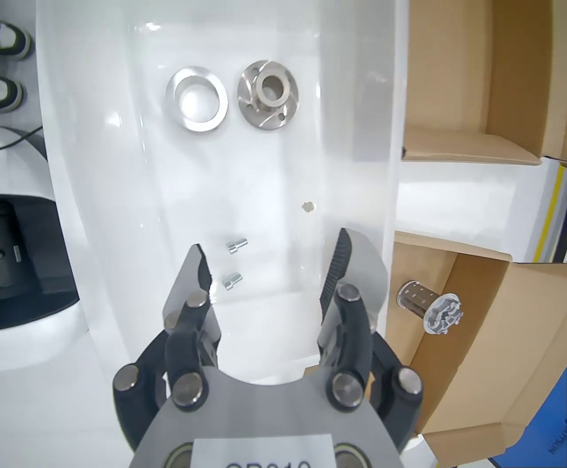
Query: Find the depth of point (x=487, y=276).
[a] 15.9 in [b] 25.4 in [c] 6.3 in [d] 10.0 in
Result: d
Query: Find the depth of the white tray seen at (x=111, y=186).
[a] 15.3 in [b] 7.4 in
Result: b
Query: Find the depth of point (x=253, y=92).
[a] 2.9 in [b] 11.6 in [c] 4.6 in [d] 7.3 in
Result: d
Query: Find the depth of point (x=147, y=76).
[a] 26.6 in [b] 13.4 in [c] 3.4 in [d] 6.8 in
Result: d
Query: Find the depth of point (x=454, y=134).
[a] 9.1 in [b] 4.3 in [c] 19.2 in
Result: a
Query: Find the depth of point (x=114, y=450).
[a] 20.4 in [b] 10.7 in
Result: b
